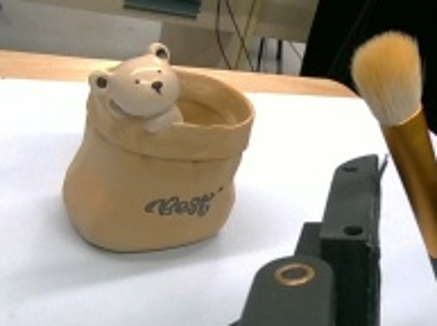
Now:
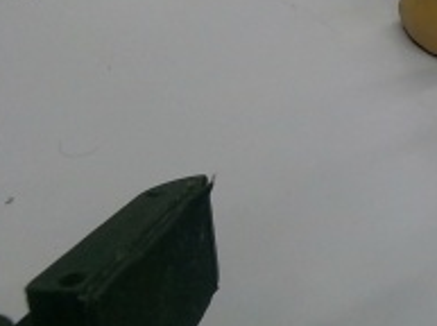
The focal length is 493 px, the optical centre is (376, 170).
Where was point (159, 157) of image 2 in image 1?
out of view
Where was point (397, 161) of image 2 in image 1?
out of view
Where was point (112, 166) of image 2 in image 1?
out of view
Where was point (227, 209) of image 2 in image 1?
out of view
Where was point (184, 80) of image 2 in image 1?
out of view
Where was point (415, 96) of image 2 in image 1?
[12, 307]
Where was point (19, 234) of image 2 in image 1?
out of view
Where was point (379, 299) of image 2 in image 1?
out of view
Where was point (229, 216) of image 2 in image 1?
out of view
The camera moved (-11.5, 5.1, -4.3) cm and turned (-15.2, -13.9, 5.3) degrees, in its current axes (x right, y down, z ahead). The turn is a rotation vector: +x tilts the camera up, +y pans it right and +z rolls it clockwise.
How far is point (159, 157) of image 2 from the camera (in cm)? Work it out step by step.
Same point in image 1: out of view, so can't triangulate
Depth ~ 22.1 cm
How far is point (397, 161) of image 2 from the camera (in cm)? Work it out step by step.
Same point in image 1: out of view, so can't triangulate
Depth ~ 24.2 cm
